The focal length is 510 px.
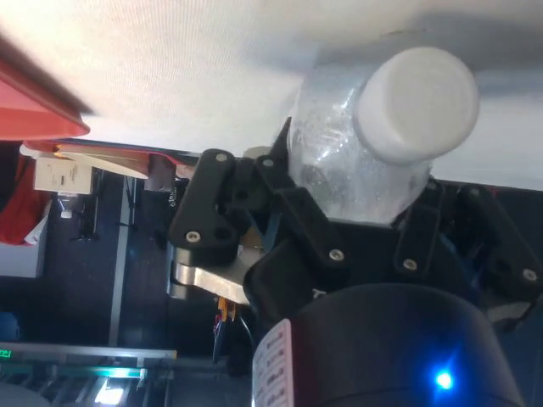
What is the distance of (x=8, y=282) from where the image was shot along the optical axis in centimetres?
428.4

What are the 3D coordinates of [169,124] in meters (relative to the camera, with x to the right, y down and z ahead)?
(-0.091, -0.078, 0.453)

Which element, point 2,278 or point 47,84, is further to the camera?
point 2,278

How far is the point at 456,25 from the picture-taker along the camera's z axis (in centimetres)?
16.5

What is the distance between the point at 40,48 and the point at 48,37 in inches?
0.88

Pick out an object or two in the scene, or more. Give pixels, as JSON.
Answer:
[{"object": "bottle", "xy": [348, 161]}, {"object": "white cap", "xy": [415, 103]}]

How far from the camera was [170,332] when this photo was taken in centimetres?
444.4

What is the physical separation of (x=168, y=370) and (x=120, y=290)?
0.794 meters

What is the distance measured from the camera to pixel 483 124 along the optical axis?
1.055 ft

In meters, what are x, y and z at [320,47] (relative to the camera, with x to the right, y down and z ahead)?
(0.018, -0.064, 0.200)

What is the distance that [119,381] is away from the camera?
4241 mm

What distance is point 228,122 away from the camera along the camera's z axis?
0.412 metres

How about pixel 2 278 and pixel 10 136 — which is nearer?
pixel 10 136

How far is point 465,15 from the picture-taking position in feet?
0.512

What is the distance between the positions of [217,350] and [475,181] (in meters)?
3.304

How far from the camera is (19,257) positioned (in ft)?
13.962

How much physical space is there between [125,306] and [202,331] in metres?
0.689

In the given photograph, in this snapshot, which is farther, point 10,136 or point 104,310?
point 104,310
